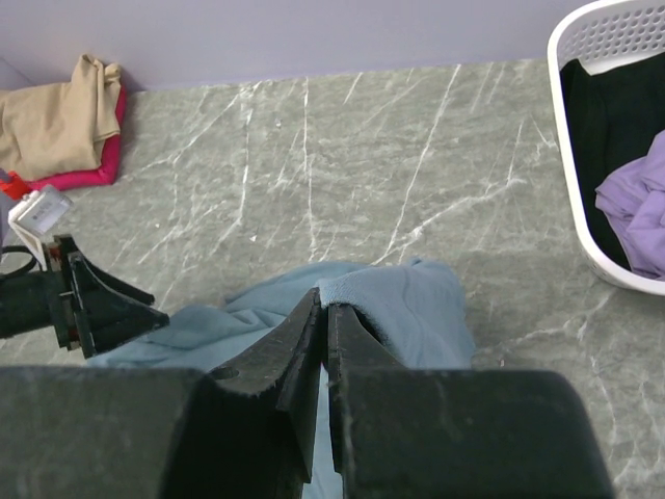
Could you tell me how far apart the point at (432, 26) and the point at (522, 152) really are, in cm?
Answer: 21.2cm
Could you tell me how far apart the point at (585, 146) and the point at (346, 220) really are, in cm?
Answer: 30.4cm
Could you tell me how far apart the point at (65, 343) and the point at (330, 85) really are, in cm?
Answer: 50.5cm
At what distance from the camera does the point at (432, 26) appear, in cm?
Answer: 55.7cm
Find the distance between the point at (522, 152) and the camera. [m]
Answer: 0.529m
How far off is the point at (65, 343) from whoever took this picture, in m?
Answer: 0.386m
